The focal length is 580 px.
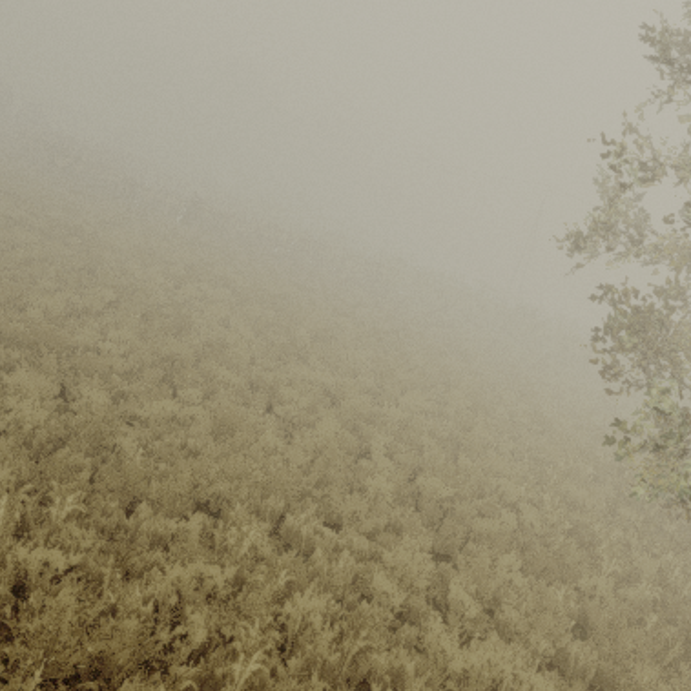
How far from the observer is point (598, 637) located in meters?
7.50

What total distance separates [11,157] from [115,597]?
33.6m

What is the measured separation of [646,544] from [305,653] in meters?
7.17

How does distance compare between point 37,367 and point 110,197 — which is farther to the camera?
point 110,197

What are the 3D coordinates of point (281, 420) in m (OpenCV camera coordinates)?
(-1.08, 1.35, 11.34)

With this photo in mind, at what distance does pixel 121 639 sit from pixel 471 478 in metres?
6.65

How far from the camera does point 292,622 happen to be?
19.9ft

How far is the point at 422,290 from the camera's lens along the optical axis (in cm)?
3340

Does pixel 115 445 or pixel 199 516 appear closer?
pixel 199 516

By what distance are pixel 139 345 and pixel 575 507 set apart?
911 centimetres

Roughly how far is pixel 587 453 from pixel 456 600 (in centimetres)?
939

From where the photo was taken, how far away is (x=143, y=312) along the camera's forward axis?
46.5 ft

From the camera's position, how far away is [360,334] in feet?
64.5

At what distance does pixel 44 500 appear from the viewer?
747 centimetres

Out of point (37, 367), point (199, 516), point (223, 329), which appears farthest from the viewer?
point (223, 329)

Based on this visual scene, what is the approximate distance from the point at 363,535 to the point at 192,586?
9.92 ft

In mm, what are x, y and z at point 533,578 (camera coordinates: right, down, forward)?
(2788, 3372, 8477)

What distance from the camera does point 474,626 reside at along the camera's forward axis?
729cm

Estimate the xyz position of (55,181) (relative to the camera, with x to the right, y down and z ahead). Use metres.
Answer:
(-12.86, -7.60, 28.24)

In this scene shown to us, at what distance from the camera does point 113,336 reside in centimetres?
1187

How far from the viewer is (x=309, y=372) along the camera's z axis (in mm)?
13507

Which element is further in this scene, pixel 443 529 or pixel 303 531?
pixel 443 529

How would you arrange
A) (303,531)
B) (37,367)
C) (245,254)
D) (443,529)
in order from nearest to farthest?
(303,531)
(443,529)
(37,367)
(245,254)
